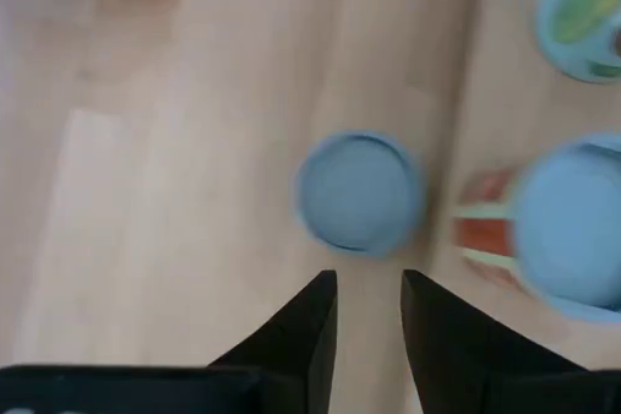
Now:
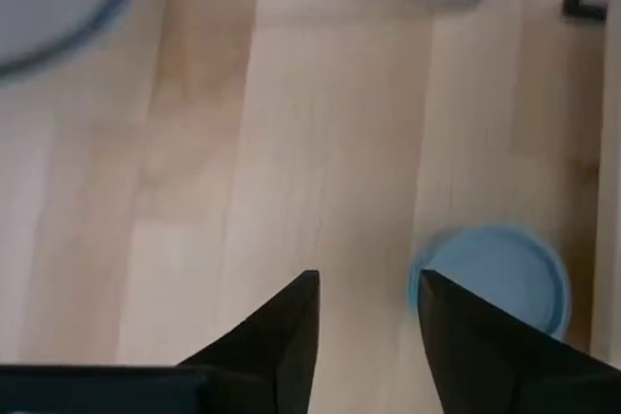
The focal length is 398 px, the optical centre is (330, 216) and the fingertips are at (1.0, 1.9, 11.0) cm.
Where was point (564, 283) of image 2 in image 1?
[416, 187]
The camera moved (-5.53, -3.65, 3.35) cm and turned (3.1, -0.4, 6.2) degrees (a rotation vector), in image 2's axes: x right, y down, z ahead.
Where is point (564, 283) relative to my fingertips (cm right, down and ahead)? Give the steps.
Match in image 1: (416, 187)
Lens distortion: small
Without the rotation = (416, 187) rotated by (-3.1, 0.4, -6.2) degrees = (416, 199)
Parallax in x = 416 - 564 = -148 px
Pixels from centre = 416 - 330 = 86 px
Depth = (focal length · move right - pixels from centre · move ahead) / parallax = (398 · (-5.53) - 86 · 3.35) / (-148) = (-2200.94 - 288.1) / (-148) = -2489.04 / (-148) = 16.8 cm
Right of the camera = (x - centre x) · depth / focal length = (564 - 330) · 16.8 / 398 = 9.9 cm
Down from the camera = (y - centre y) · depth / focal length = (283 - 216) · 16.8 / 398 = 2.8 cm
Offset = (right, down, depth) - fingertips = (9.9, 2.8, 16.8) - (1.0, 1.9, 11.0) = (8.9, 0.9, 5.8) cm
If I closed now, would that point be between the fingertips? no
